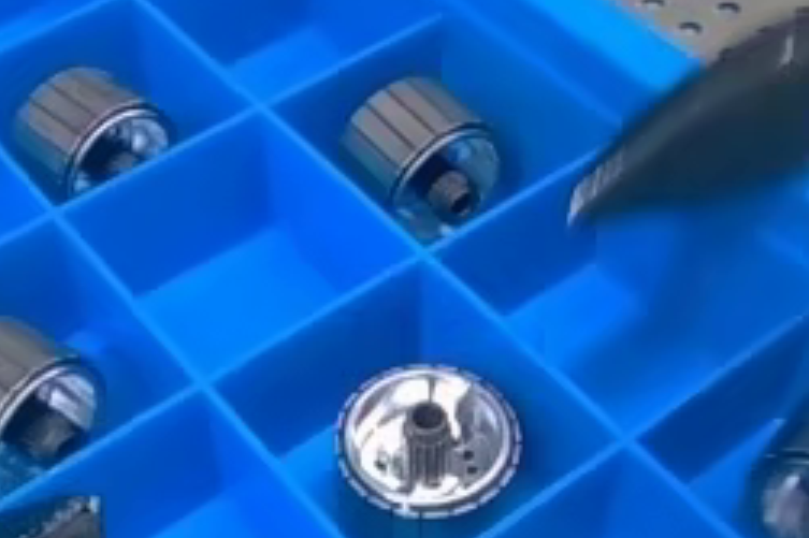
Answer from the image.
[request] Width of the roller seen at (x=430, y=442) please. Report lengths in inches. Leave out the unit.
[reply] 1.4
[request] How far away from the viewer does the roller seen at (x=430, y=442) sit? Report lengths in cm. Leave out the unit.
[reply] 22.7
